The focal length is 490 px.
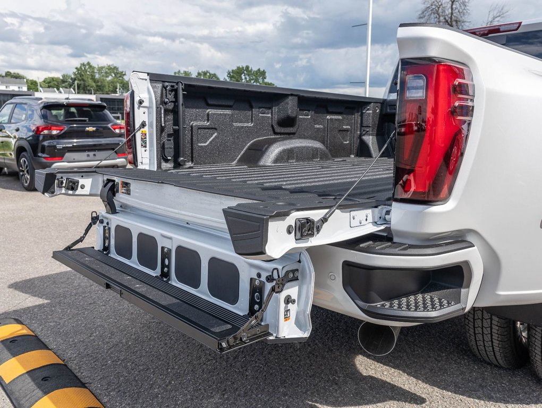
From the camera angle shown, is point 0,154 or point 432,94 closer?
point 432,94

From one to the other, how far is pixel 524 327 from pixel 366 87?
10.4 meters

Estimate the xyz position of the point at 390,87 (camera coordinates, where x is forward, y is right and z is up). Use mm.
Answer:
(5000, 1219, 1181)

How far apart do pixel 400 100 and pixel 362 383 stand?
63.3 inches

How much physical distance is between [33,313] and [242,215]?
269 centimetres

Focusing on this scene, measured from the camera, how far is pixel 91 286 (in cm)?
423

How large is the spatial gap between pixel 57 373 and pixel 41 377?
0.29 ft

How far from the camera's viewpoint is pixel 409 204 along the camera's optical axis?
76.4 inches

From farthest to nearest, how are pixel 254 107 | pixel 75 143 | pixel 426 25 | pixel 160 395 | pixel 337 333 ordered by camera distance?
1. pixel 75 143
2. pixel 254 107
3. pixel 337 333
4. pixel 160 395
5. pixel 426 25

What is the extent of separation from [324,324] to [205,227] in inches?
54.1

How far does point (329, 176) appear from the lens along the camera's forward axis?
3.42m

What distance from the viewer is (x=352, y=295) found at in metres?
2.03

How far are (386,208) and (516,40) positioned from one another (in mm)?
2205

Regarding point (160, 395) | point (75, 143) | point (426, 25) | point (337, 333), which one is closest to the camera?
point (426, 25)

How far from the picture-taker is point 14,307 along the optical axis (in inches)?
148

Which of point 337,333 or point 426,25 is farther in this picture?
point 337,333

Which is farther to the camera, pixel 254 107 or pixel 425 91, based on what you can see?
pixel 254 107

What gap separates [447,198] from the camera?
1.90 meters

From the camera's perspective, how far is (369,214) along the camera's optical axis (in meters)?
2.06

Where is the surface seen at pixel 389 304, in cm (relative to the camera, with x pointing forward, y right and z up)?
(200, 48, -41)

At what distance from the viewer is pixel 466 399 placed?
2.56m

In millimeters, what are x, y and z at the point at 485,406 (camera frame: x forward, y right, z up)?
(2502, 1092, -1029)

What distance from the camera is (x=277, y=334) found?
2037mm
